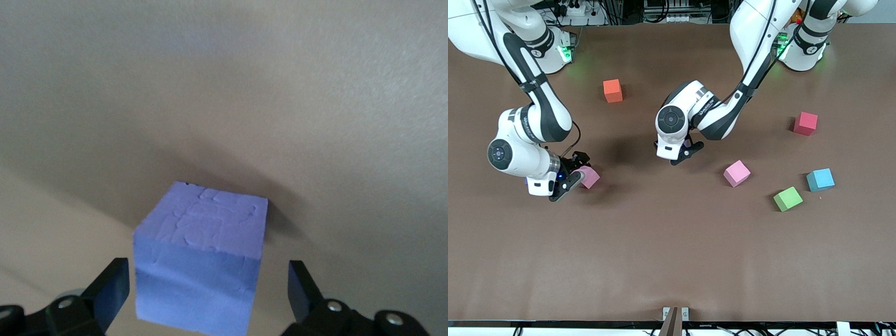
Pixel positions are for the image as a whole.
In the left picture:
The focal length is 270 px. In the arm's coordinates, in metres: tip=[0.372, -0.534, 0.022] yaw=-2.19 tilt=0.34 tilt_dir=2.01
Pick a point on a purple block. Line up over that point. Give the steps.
Purple block: pixel (199, 270)
Spot straight below the gripper: (209, 273)
Gap right in the picture ≈ 0.005 m, after correcting for the viewing angle (in raw pixels, the point is left of the landing spot)
Gap up in the picture ≈ 0.031 m
Picture right, in the arm's axes = (cos(yaw), sin(yaw)) = (cos(-2.19), sin(-2.19)) = (-0.580, -0.814)
Picture up, in the arm's axes = (-sin(yaw), cos(yaw)) = (0.814, -0.580)
Move = gap right × picture right + gap up × picture up = 0.005 × (-0.580, -0.814) + 0.031 × (0.814, -0.580) = (0.022, -0.022) m
Goal = tip + move = (0.372, -0.534) + (0.022, -0.022) = (0.394, -0.556) m
Distance to move = √(0.022² + (-0.022)²) = 0.031 m
Lined up before moving (within 0.02 m)? 0.031 ≥ 0.02, so no
